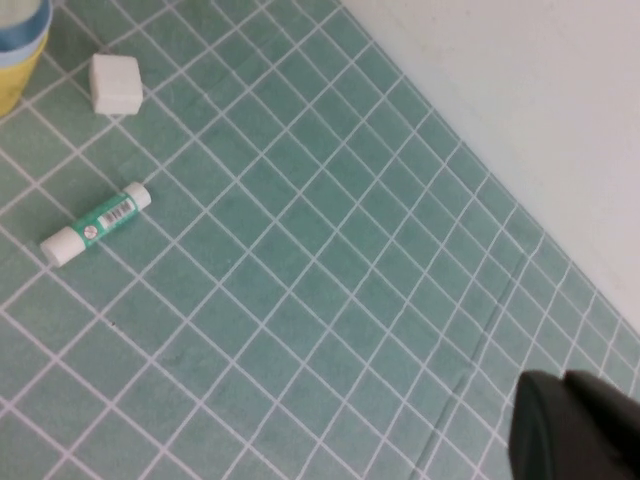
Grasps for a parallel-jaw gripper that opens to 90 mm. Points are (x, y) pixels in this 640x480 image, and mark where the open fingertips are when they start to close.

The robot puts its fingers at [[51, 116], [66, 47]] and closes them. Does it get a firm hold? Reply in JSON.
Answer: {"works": false, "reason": "misses"}

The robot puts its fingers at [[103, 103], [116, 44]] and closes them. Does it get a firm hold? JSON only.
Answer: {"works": false, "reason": "finger_hits_object"}

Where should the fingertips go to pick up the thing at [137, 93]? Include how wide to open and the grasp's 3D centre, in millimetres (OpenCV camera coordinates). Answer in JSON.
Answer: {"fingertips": [[73, 88], [147, 93]], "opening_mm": 56, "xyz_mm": [-157, -124, 475]}

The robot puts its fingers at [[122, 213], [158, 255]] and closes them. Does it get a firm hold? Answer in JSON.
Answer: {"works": false, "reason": "finger_hits_object"}

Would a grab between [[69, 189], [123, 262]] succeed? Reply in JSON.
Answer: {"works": true}

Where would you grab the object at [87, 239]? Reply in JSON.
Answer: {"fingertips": [[78, 204], [116, 247]]}

